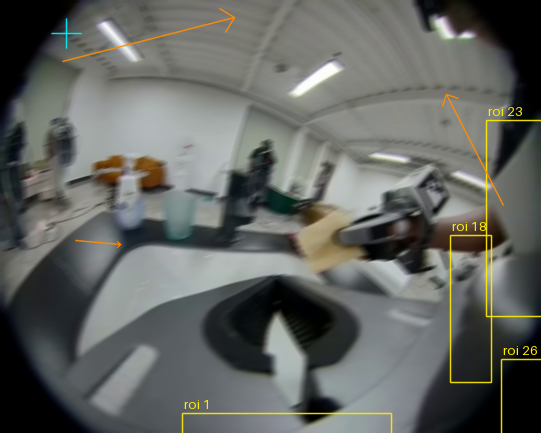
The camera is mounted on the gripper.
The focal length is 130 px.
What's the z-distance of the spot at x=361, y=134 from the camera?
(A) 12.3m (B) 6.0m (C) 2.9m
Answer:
C
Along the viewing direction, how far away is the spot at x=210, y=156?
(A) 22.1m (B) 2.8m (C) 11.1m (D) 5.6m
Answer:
B
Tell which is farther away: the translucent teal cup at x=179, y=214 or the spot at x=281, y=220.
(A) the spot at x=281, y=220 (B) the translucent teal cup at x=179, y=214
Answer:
A
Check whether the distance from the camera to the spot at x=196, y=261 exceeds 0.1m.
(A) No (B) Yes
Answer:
B
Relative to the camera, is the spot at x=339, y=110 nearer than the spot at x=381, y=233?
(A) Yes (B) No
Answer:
B
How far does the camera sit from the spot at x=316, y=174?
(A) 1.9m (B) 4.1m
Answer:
B
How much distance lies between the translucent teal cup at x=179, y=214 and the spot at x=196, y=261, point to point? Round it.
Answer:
0.1m
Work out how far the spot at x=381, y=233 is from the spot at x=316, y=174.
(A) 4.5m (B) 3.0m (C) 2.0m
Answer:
A
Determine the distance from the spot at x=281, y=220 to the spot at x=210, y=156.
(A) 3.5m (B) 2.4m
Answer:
B
